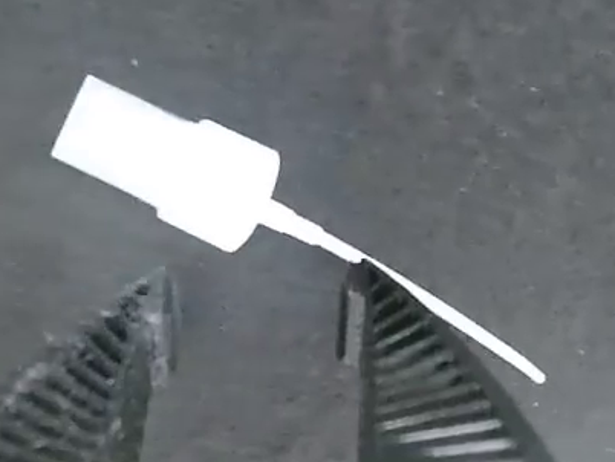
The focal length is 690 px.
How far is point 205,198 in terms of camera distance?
0.149m

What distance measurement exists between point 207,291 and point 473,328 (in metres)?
0.068

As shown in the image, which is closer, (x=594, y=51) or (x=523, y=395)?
(x=594, y=51)

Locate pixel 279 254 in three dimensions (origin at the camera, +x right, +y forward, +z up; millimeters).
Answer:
(-6, 158, -5)

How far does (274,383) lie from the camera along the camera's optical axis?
0.178m

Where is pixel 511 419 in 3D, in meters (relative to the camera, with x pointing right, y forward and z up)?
(0.026, 0.096, -0.024)

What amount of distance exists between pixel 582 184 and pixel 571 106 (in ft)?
0.066

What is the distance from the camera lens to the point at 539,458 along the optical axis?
0.090 metres

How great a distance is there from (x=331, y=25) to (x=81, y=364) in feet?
0.254

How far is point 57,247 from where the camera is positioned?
14.9 cm

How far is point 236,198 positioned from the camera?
0.150 meters

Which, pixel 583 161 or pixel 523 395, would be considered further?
pixel 523 395

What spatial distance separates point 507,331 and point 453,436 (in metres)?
0.094

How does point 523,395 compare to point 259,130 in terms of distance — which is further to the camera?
point 523,395

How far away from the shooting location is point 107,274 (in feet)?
0.509

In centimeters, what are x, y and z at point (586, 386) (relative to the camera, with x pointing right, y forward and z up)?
(7.4, 19.8, -4.1)

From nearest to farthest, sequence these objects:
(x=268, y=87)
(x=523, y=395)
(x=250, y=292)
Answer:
(x=268, y=87) < (x=250, y=292) < (x=523, y=395)

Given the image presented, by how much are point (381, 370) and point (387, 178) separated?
0.190 ft

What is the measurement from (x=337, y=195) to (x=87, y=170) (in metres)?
0.054

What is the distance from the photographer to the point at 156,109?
0.449ft

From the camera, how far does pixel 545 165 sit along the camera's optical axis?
6.23 inches

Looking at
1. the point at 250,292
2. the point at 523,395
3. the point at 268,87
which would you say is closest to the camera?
the point at 268,87

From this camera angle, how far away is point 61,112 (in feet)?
0.440
